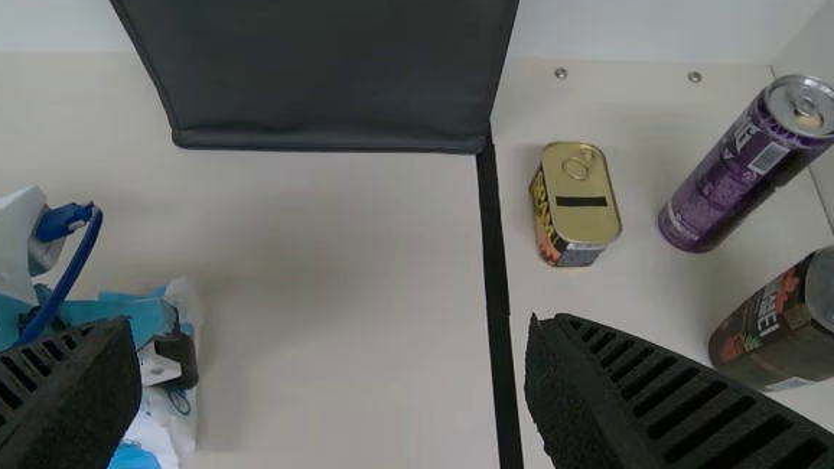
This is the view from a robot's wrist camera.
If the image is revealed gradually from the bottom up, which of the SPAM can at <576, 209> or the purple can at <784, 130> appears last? The purple can.
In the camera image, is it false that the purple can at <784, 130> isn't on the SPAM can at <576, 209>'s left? No.
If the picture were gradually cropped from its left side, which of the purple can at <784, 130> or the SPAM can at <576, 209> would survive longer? The purple can.
